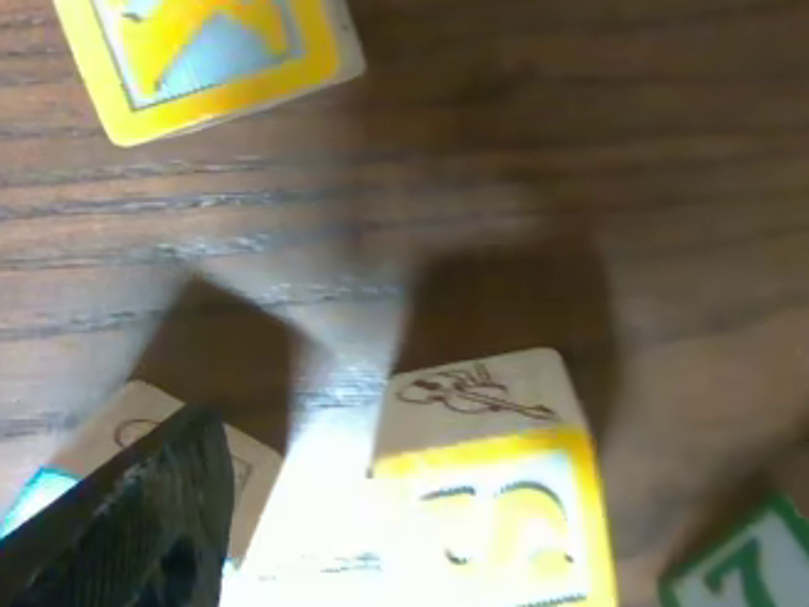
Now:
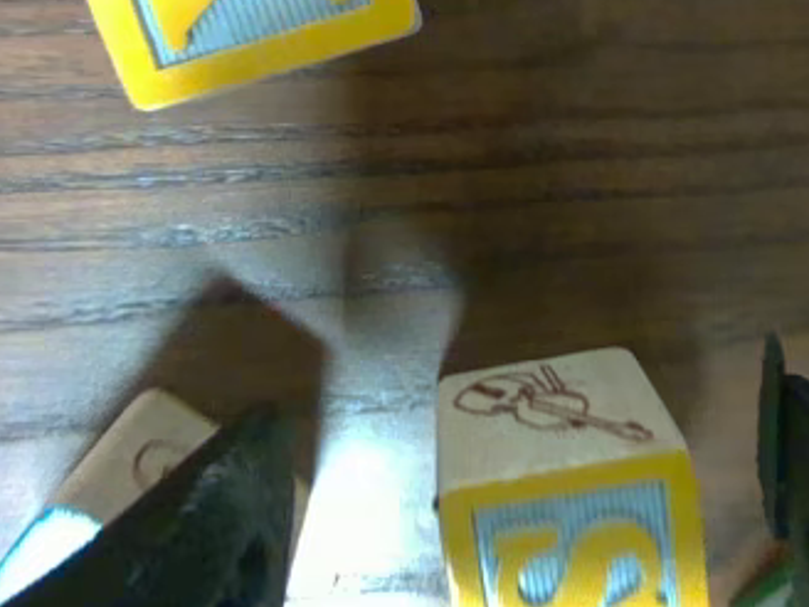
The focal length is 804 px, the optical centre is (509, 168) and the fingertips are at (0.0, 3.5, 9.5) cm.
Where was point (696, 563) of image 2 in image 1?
[599, 528]
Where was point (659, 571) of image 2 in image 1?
[566, 534]
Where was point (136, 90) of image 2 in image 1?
[115, 129]
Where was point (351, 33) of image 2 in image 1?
[291, 79]
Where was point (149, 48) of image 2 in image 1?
[124, 94]
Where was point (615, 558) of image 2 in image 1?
[527, 523]
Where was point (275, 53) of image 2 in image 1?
[229, 97]
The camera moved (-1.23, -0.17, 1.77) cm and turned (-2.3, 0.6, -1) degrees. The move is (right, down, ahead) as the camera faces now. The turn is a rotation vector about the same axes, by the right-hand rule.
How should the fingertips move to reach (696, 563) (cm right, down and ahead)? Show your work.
Same point in image 1: (599, 528)
Lens distortion: small
Without the rotation = (599, 528) rotated by (2.3, -0.6, 1) degrees = (583, 491)
Disparity in x = 583 - 696 = -113 px
Pixels from centre = 583 - 509 = 74 px
Depth = (focal length * move right - pixels from centre * move ahead) / disparity = (804 * (-1.23) - 74 * 1.77) / (-113) = (-988.92 - 130.98) / (-113) = -1119.9 / (-113) = 9.9 cm
Right of the camera = (x - centre x) * depth / focal length = (696 - 509) * 9.9 / 804 = 2.3 cm
Down from the camera = (y - centre y) * depth / focal length = (563 - 168) * 9.9 / 804 = 4.9 cm
From the fingertips = (right, down, depth) - fingertips = (2.3, 4.9, 9.9) - (0.0, 3.5, 9.5) = (2.3, 1.4, 0.4) cm
Between the fingers? maybe
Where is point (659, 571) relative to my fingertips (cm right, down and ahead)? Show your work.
Same point in image 1: (566, 534)
Lens distortion: small
Without the rotation = (566, 534) rotated by (2.3, -0.6, 1) degrees = (551, 496)
Disparity in x = 551 - 659 = -108 px
Pixels from centre = 551 - 509 = 42 px
Depth = (focal length * move right - pixels from centre * move ahead) / disparity = (804 * (-1.23) - 42 * 1.77) / (-108) = (-988.92 - 74.34) / (-108) = -1063.26 / (-108) = 9.8 cm
Right of the camera = (x - centre x) * depth / focal length = (659 - 509) * 9.8 / 804 = 1.8 cm
Down from the camera = (y - centre y) * depth / focal length = (571 - 168) * 9.8 / 804 = 4.9 cm
From the fingertips = (right, down, depth) - fingertips = (1.8, 4.9, 9.8) - (0.0, 3.5, 9.5) = (1.8, 1.4, 0.3) cm
Between the fingers? maybe
